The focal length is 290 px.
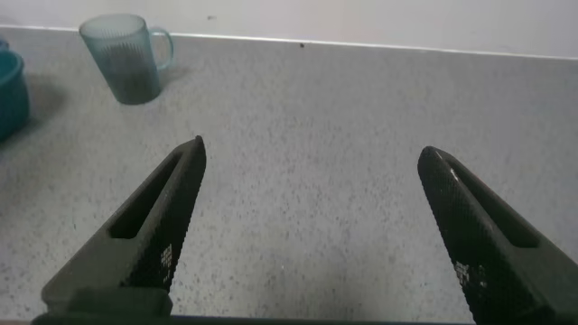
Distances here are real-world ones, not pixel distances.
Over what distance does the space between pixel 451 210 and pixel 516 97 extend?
58.0 centimetres

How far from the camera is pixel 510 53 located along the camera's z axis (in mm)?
640

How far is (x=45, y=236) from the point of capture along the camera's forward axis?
305 mm

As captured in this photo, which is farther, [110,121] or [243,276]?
[110,121]

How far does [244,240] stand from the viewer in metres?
0.311

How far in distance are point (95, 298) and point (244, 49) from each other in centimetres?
61.5

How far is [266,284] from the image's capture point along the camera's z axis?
28.1cm

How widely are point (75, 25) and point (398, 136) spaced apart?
27.26 inches

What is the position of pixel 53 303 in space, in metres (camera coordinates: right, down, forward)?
(-0.049, 0.029, 0.062)

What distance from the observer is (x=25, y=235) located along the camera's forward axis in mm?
305

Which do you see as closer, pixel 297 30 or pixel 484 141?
pixel 484 141

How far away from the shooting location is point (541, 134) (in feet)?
1.496

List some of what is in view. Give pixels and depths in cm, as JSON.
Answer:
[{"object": "cup", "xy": [125, 59], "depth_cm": 40.3}]

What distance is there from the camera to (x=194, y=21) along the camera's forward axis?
0.609 meters

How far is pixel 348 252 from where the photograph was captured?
1.008ft

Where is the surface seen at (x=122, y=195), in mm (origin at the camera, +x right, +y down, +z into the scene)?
(-194, 35, 344)

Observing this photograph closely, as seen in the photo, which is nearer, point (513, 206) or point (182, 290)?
point (182, 290)

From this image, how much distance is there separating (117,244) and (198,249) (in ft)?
0.795
